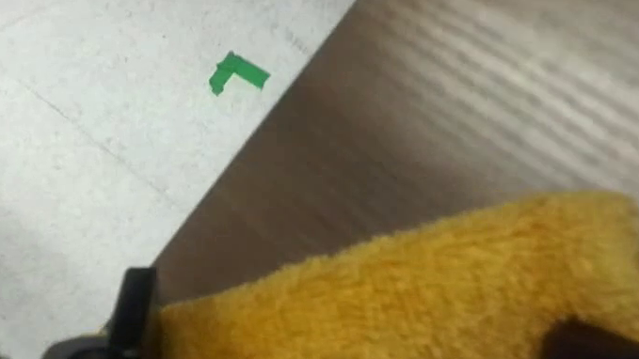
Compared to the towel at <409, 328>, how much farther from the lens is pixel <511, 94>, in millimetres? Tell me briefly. By about 25 millimetres.
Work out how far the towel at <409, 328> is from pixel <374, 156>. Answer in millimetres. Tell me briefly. ~43 millimetres
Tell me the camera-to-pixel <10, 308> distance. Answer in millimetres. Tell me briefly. About 930 millimetres from the camera.
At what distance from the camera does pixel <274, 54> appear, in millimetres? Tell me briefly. That's 931 millimetres.
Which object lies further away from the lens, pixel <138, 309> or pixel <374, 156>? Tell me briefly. Pixel <374, 156> is further away.
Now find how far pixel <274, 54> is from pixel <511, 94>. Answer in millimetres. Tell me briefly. About 790 millimetres apart.
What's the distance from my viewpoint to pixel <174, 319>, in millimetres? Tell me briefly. Pixel <174, 319> sits about 145 millimetres away.
